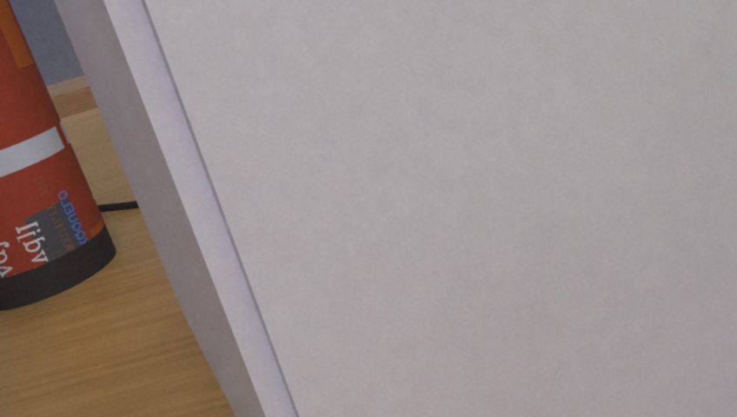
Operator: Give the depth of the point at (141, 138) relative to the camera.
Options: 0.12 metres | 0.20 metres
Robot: 0.12 metres
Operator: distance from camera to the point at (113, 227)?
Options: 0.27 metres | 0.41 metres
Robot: 0.41 metres
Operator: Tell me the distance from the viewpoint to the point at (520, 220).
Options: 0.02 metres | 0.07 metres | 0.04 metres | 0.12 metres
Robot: 0.12 metres
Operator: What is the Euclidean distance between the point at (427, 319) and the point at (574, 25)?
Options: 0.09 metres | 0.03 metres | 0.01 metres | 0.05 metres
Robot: 0.05 metres
